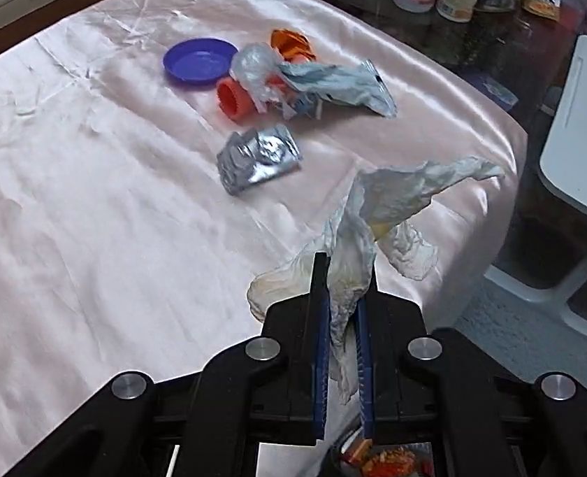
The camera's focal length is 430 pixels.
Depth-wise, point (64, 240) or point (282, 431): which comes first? point (282, 431)
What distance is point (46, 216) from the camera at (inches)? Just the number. 12.1
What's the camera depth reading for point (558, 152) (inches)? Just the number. 21.5
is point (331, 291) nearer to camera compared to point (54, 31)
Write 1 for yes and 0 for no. 1
